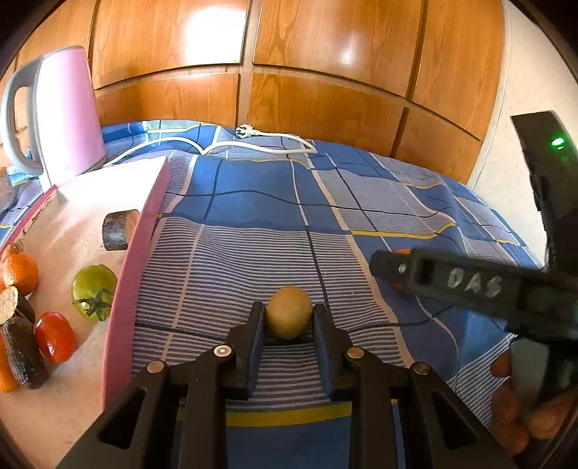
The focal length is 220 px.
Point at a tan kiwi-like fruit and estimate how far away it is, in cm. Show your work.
Location: (289, 312)
Edge pixels: (288, 286), (288, 340)
Span in pixels = 340 - 286 = 54 px
Actual span ~ 2.9 cm
Depth = focal length * actual span / span in pixels = 220 * 2.9 / 54 = 11.8 cm
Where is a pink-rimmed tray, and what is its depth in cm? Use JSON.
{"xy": [126, 289], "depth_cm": 9.5}
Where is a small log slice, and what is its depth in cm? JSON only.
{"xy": [117, 235], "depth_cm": 11.6}
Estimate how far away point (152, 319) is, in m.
0.108
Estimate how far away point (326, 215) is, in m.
0.227
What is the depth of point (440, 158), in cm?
50.2
